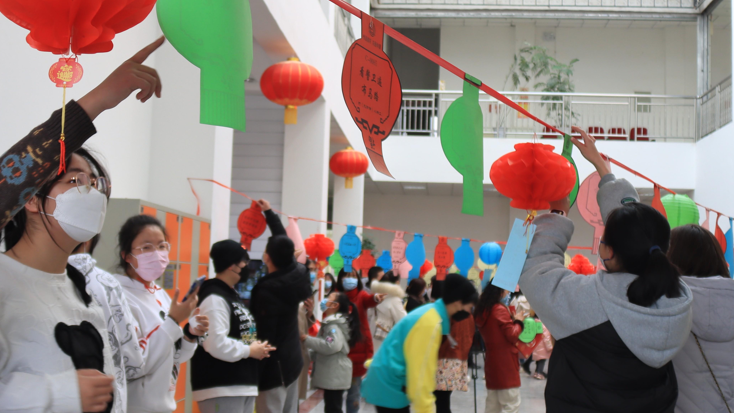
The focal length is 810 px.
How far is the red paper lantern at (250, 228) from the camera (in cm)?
612.9
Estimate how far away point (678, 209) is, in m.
4.250
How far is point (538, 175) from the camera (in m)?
2.658
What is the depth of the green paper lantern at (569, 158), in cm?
293.4
